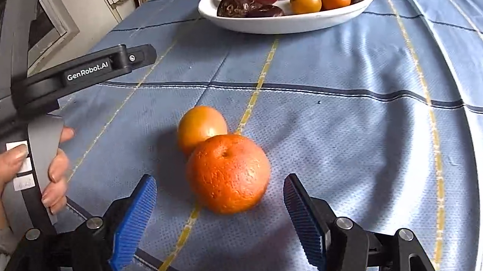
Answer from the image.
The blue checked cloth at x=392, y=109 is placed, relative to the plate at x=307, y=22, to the right in this shot.
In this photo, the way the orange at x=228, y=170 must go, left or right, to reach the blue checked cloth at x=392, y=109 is right.
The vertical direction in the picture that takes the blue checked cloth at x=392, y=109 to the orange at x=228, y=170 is down.
